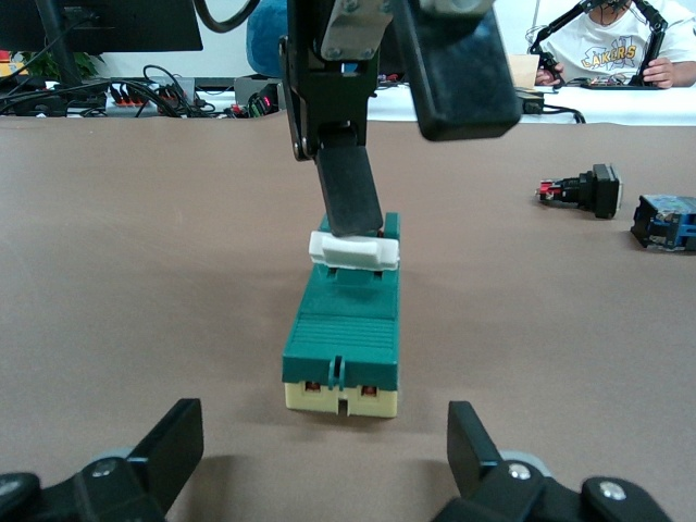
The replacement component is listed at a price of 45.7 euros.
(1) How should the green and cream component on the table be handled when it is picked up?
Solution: Grip it gently by its sides
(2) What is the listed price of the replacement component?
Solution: The replacement component is listed at 45.7 euros.
(3) If I'm looking through this camera, how far away is the point at pixel (x=343, y=325), in centimeters? Format: JSON
Solution: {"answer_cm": 16.9}
(4) between point (x=376, y=436) and point (x=191, y=178) which is further from camera
Format: JSON
Solution: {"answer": "point (x=191, y=178)"}
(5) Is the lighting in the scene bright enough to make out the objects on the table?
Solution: Yes, the lighting is bright enough for the objects on the table to be seen clearly.
(6) What is the Euclidean distance between point (x=191, y=178) and the point at pixel (x=343, y=325), in centimeters? Format: JSON
Solution: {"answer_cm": 32.5}
(7) Quick one: how much further out is point (x=168, y=189) than point (x=48, y=434), in centimeters? Format: JSON
Solution: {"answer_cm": 24.5}
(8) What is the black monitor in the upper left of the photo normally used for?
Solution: Displaying images from a computer
